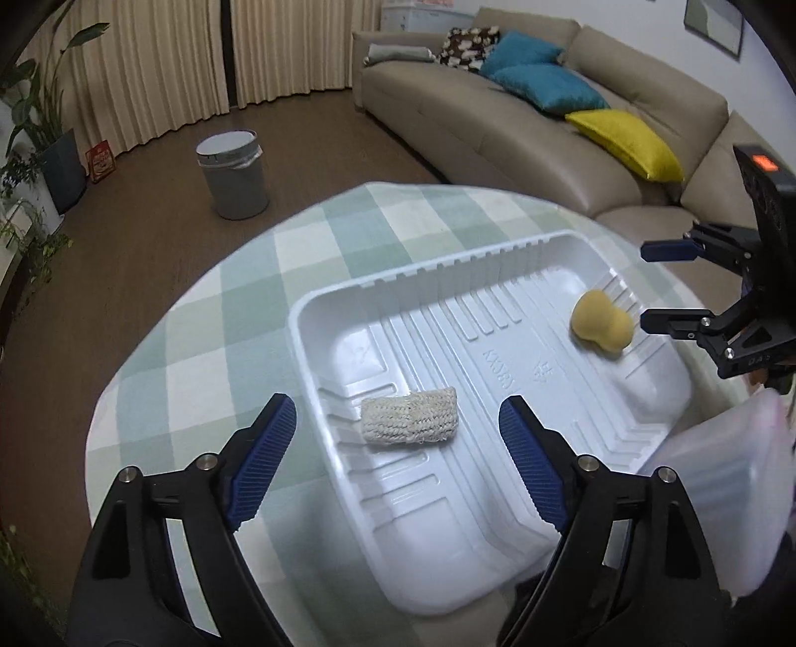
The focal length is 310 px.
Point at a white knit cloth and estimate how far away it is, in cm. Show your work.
Pixel: (427, 416)
Edge pixels: (362, 425), (457, 412)
Size in the image = sqrt((457 - 362)^2 + (425 - 412)^2) = 96 px
Actual size ≈ 5.1 cm
Depth = focal length * actual size / size in the image = 310 * 5.1 / 96 = 16.5 cm
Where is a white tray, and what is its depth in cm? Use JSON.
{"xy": [446, 522], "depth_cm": 13.9}
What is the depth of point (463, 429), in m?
0.172
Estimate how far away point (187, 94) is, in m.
1.424
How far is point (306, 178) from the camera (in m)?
1.113
